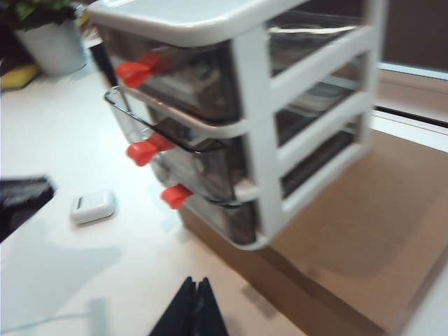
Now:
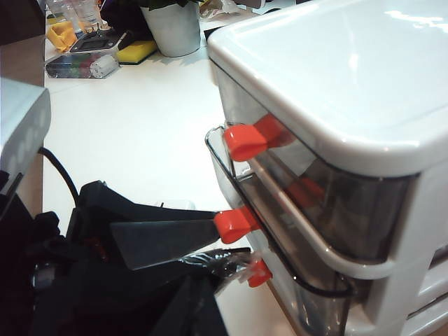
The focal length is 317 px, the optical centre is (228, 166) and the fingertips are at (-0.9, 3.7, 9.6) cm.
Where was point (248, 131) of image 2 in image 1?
[135, 65]
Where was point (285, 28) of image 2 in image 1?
out of view
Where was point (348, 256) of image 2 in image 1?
[218, 123]
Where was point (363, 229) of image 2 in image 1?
[218, 92]
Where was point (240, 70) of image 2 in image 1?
[117, 18]
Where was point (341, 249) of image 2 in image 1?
[212, 119]
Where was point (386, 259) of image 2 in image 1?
[241, 117]
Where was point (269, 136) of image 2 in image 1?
[151, 63]
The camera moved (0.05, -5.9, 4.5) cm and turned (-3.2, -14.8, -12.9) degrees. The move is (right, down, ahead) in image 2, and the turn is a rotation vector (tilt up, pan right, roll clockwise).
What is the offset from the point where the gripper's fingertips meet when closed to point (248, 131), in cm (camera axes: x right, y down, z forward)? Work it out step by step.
Match in image 1: (135, 65)
Lens distortion: small
With the camera's turn undone = (135, 65) rotated by (3.2, 14.8, 12.9) degrees = (244, 40)
Parallax in y = 40 - 131 = -91 px
Pixels from centre = 40 - 166 = -126 px
Depth = (focal length * move down - pixels from centre * move ahead) / parallax = (317 * (-5.9) - (-126) * 4.5) / (-91) = (-1870.3 - (-567)) / (-91) = -1303.3 / (-91) = 14.3 cm
Right of the camera = (x - centre x) * depth / focal length = (248 - 228) * 14.3 / 317 = 0.9 cm
Down from the camera = (y - centre y) * depth / focal length = (131 - 166) * 14.3 / 317 = -1.6 cm
Offset = (right, down, depth) - fingertips = (0.9, -1.6, 14.3) - (-0.9, 3.7, 9.6) = (1.8, -5.3, 4.7) cm
Between the fingers? no
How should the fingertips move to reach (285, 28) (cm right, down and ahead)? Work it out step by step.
Match in image 1: out of view, so can't triangulate
Depth ≈ 15.9 cm
Right of the camera = (x - centre x) * depth / focal length = (285 - 228) * 15.9 / 317 = 2.9 cm
Down from the camera = (y - centre y) * depth / focal length = (28 - 166) * 15.9 / 317 = -6.9 cm
Offset = (right, down, depth) - fingertips = (2.9, -6.9, 15.9) - (-0.9, 3.7, 9.6) = (3.8, -10.6, 6.3) cm
Between the fingers? no
